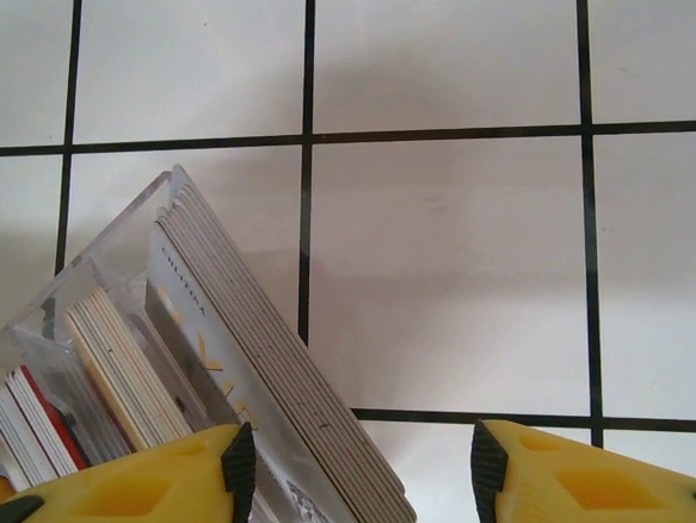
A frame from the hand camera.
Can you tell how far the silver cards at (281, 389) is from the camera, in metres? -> 0.093 metres
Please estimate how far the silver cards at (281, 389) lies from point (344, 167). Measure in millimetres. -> 103 millimetres
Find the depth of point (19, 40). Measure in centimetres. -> 20.1 centimetres
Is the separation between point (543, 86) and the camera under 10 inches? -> yes
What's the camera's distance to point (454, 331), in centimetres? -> 16.3 centimetres
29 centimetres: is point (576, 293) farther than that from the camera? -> no
